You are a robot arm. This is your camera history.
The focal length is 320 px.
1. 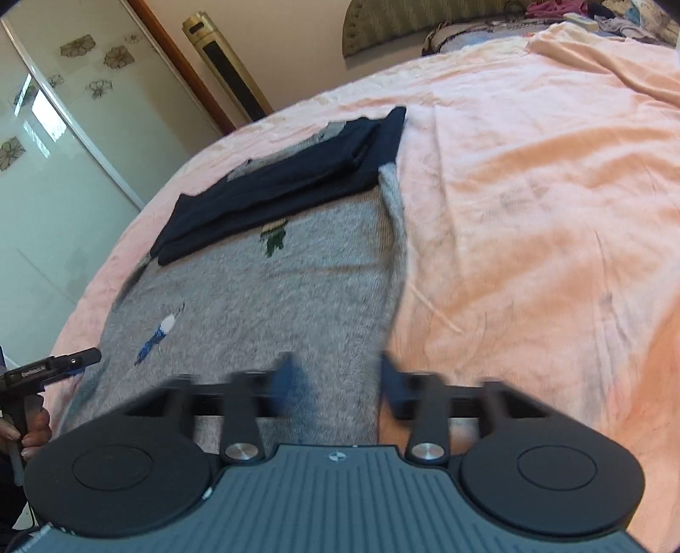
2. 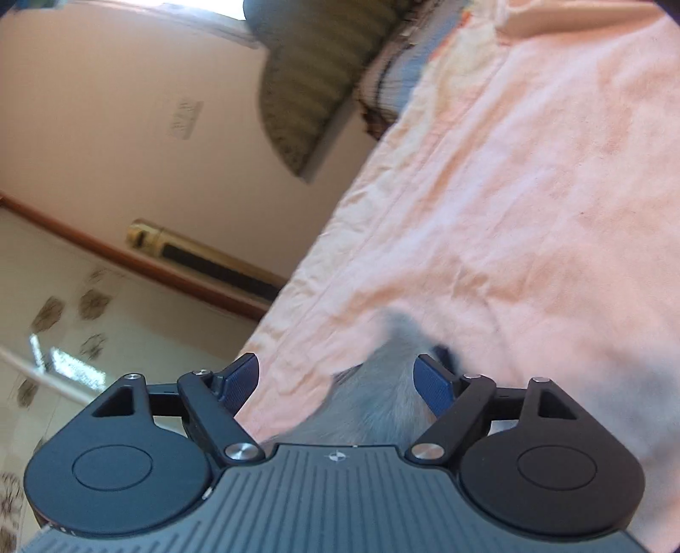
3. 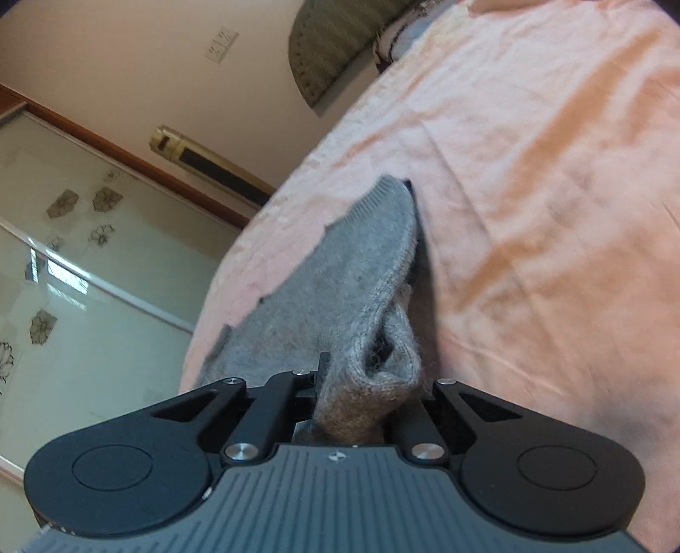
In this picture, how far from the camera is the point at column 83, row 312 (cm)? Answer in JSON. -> {"value_cm": 83.9}
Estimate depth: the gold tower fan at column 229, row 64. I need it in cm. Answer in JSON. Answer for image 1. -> {"value_cm": 104.6}
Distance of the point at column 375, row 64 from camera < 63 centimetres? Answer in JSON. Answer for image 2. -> {"value": false}
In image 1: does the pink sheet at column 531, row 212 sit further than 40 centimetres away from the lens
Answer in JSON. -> {"value": false}
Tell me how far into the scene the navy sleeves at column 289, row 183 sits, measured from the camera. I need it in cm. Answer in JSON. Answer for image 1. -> {"value_cm": 33.2}
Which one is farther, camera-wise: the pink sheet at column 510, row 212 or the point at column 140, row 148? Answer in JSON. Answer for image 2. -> {"value": "point at column 140, row 148"}
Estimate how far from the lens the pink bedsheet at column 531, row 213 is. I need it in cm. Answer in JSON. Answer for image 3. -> {"value_cm": 13.9}
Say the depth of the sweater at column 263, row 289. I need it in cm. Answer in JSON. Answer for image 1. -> {"value_cm": 24.0}
